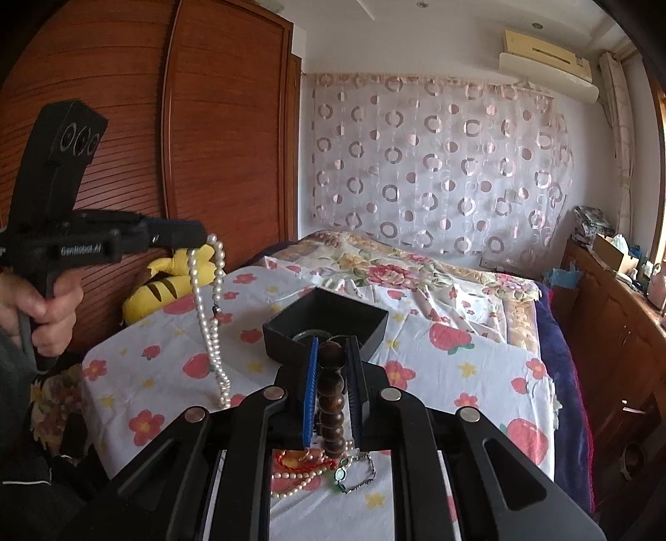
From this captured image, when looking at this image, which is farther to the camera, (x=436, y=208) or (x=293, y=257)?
(x=436, y=208)

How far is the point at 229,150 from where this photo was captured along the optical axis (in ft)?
3.16

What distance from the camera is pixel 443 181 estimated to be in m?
1.77

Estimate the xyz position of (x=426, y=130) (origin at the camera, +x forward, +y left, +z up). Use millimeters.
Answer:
(1648, -741, 1168)

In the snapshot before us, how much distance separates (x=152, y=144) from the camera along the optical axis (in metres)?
0.66

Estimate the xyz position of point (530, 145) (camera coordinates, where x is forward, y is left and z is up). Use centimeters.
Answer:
(128.3, -149.5, 102.0)

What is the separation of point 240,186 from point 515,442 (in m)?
1.27

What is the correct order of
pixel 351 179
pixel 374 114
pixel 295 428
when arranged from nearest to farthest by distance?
1. pixel 295 428
2. pixel 374 114
3. pixel 351 179

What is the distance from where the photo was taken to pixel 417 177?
72.61 inches

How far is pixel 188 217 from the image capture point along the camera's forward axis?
88.4 cm

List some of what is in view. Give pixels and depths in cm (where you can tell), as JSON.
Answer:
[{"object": "flowered sheet", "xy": [437, 366], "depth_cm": 33.3}, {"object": "pearl necklace", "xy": [214, 338]}, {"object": "black box", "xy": [328, 320], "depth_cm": 40.8}]

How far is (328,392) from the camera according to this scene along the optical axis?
4.27 inches

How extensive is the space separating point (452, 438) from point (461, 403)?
26.8cm

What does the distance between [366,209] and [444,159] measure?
81.3cm

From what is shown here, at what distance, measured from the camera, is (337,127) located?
1945mm

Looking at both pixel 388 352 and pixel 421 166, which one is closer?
pixel 388 352

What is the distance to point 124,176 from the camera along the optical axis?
23.63 inches

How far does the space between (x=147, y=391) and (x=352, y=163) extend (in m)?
2.17
